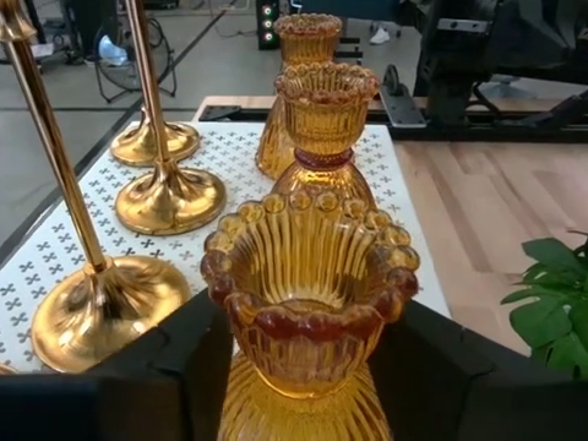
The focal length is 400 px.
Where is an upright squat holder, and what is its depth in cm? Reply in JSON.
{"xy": [309, 288], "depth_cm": 10.4}
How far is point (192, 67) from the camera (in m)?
3.638
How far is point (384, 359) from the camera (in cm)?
8.7
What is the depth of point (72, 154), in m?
2.426
